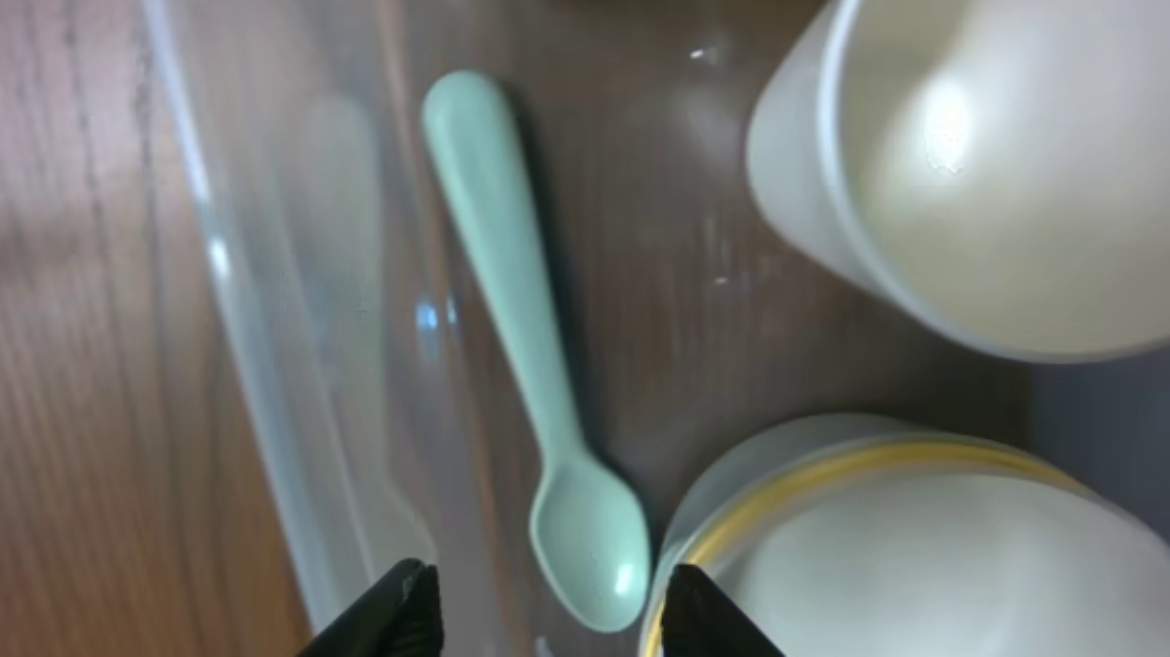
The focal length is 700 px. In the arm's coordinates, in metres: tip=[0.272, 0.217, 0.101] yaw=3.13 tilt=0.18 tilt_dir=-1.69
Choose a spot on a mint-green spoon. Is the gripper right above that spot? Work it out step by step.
Mint-green spoon: at (531, 347)
Spot straight below the gripper: (538, 396)
Gap right in the image ≈ -0.002 m
Gap up in the image ≈ 0.013 m
Image right, in the arm's axes = (cos(yaw), sin(yaw)) = (cos(3.13), sin(3.13)) = (-1.000, 0.012)
Image up, in the arm's axes = (-sin(yaw), cos(yaw)) = (-0.012, -1.000)
Move = gap right · image right + gap up · image up = -0.002 · (-1.000, 0.012) + 0.013 · (-0.012, -1.000) = (0.002, -0.013) m
Goal = tip + move = (0.272, 0.217) + (0.002, -0.013) = (0.274, 0.204) m
Distance to move = √(0.002² + (-0.013)²) = 0.013 m
Lined up (within 0.02 m)? 0.013 < 0.02, so yes
